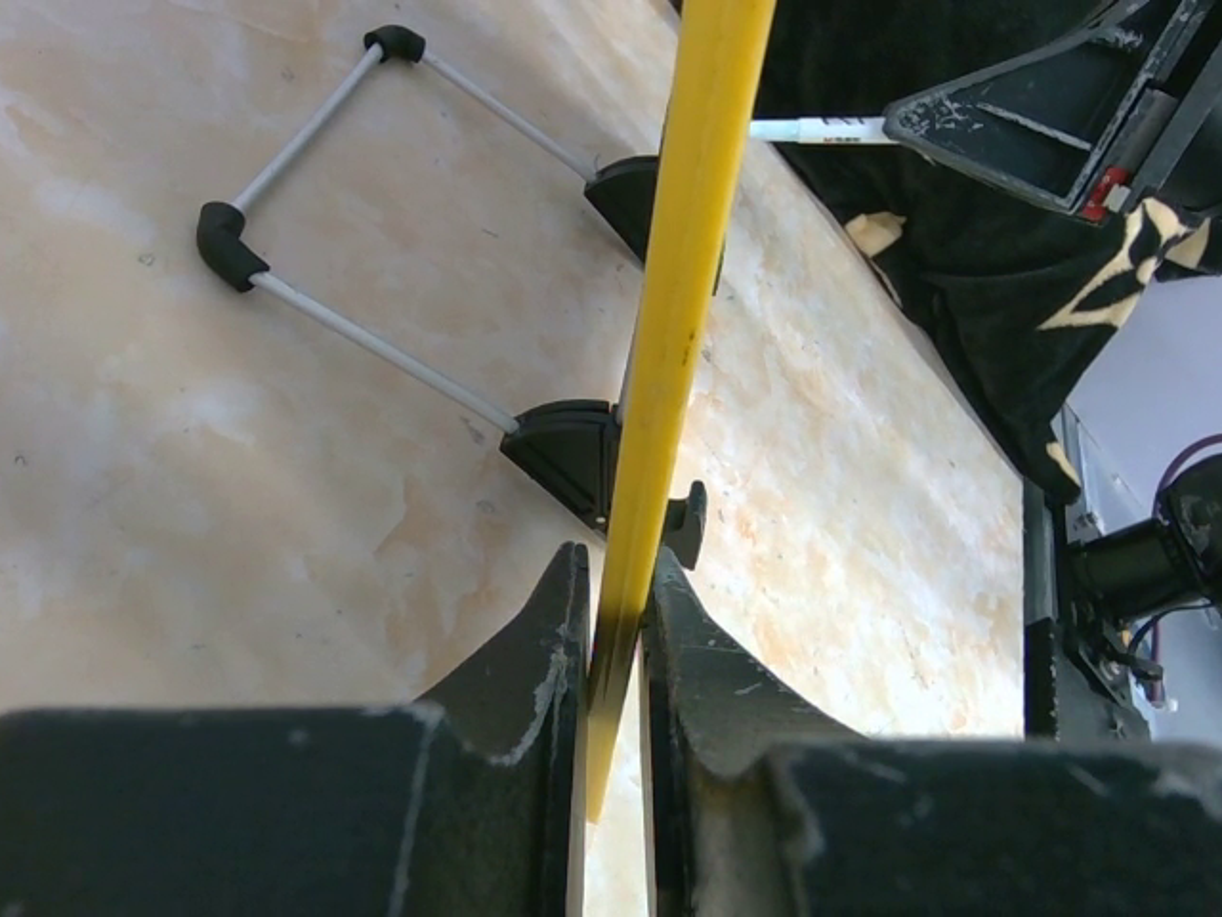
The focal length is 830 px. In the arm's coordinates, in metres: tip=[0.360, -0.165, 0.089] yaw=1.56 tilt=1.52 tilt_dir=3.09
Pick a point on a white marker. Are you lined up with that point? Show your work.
White marker: at (856, 132)
Going straight down, the gripper lands at: (406, 695)
Error right in the picture ~ 0.120 m
Error up in the picture ~ 0.245 m
Picture right, in the arm's axes = (cos(yaw), sin(yaw)) = (cos(1.56), sin(1.56)) = (0.011, 1.000)
Picture up, in the arm's axes = (-sin(yaw), cos(yaw)) = (-1.000, 0.011)
Move = error right * picture right + error up * picture up = 0.120 * (0.011, 1.000) + 0.245 * (-1.000, 0.011) = (-0.244, 0.123) m
New position = tip + move = (0.360, -0.165) + (-0.244, 0.123) = (0.116, -0.042) m
Length of the move = sqrt((-0.244)**2 + 0.123**2) = 0.273 m
Lined up (within 0.02 m)? 0.273 >= 0.02, so no
